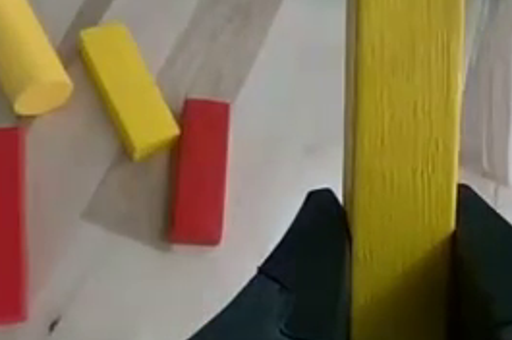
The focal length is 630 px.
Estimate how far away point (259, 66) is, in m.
0.371
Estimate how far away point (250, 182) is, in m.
0.333
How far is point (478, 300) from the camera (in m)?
0.070
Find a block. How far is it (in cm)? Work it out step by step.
Position in the image: (406, 113)
Edge pixels: (347, 114), (461, 122)
Span in pixels = √((461 − 347)² + (122 − 114)²) = 114 px
True span ≈ 1.5 cm
Distance = focal length × true span / span in pixels = 630 × 1.5 / 114 = 8.3 cm
